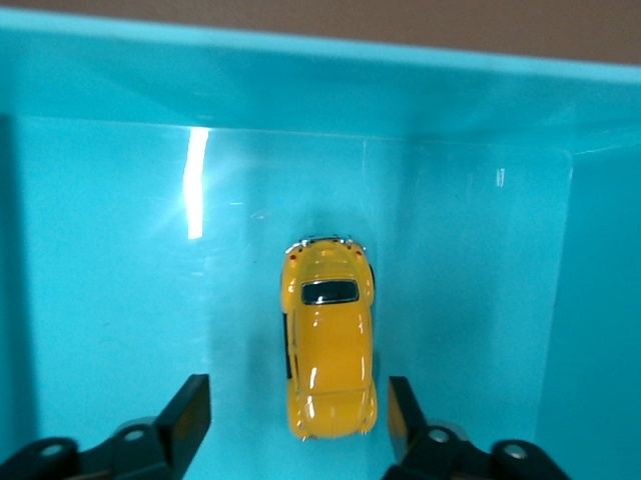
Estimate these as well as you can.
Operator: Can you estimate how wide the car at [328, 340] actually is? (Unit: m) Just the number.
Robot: 0.040
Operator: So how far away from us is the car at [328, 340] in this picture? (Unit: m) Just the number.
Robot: 0.171
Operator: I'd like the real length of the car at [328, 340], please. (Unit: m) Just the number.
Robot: 0.092
